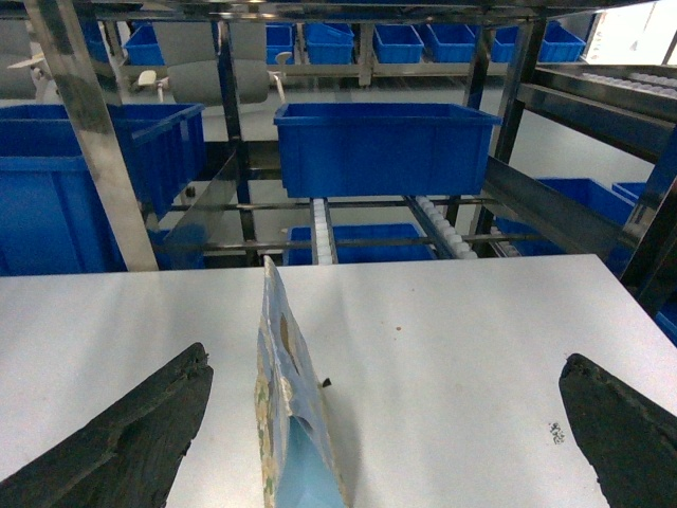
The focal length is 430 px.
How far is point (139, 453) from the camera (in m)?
0.07
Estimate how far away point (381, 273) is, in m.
0.51
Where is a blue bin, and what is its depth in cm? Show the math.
Position in the image: (419, 150)
Edge pixels: (280, 150), (488, 146)
Span in pixels = sqrt((488 - 280)**2 + (150 - 146)**2) = 208 px
Physical span ~ 44.5 cm
Distance from the camera = focal length * physical span / span in pixels = 430 * 44.5 / 208 = 92.0 cm
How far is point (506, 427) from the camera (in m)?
0.35
